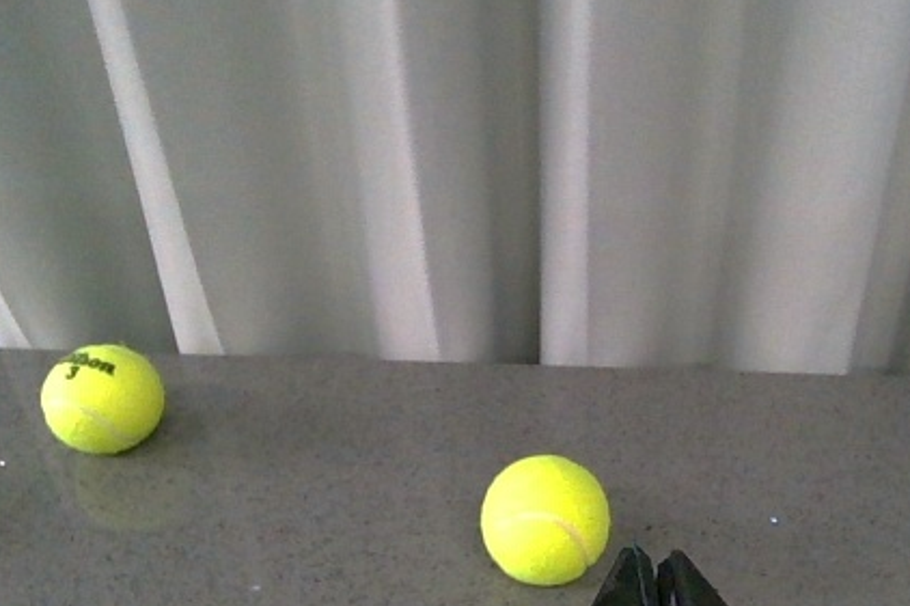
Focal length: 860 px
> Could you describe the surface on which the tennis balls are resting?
The tennis balls are resting on a smooth, speckled grey surface.
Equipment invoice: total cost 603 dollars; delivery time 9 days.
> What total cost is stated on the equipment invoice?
603 dollars
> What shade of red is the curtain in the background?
The curtain is grey, not red.
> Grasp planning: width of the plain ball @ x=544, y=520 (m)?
roughly 0.068 m
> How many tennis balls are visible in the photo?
There are two tennis balls visible.
